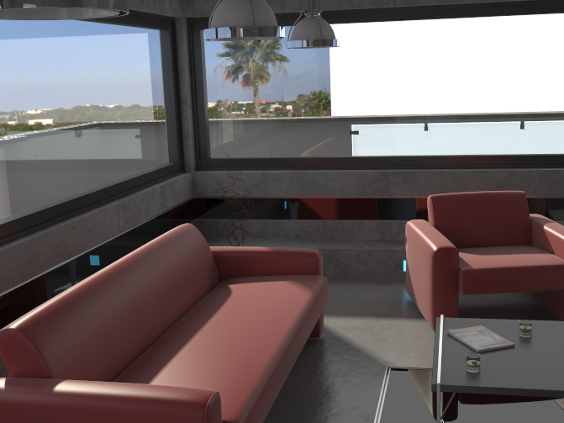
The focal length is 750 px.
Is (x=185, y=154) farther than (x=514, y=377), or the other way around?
(x=185, y=154)

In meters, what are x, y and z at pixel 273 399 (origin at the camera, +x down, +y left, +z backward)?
(0.91, 0.04, -3.61)

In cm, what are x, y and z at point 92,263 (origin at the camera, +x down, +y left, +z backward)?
(38, 136, -540)

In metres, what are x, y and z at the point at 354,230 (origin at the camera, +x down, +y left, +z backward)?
(0.18, -0.70, -7.18)

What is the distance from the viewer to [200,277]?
5.02m

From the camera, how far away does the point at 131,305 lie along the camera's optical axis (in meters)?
4.04

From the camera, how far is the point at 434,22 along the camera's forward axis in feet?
22.4

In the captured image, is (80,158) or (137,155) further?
(137,155)

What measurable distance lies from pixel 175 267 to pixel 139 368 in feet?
3.45

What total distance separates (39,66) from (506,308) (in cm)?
393

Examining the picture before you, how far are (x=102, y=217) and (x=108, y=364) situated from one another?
6.81ft

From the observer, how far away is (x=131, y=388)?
304cm

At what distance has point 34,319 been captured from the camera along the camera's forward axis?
335 cm

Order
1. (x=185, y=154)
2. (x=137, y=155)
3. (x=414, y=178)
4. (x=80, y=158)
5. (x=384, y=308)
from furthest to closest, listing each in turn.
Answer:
(x=185, y=154) > (x=414, y=178) > (x=137, y=155) > (x=384, y=308) > (x=80, y=158)

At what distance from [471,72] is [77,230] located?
3834 mm

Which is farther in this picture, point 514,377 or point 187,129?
point 187,129

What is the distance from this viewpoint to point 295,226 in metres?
7.31

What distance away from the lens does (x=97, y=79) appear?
5805 millimetres

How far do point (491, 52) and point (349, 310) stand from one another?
275 centimetres

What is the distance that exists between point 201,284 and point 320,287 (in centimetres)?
80

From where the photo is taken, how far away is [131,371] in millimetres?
3725

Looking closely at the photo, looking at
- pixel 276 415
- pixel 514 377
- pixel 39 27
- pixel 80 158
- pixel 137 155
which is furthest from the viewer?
pixel 137 155

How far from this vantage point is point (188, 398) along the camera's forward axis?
295cm
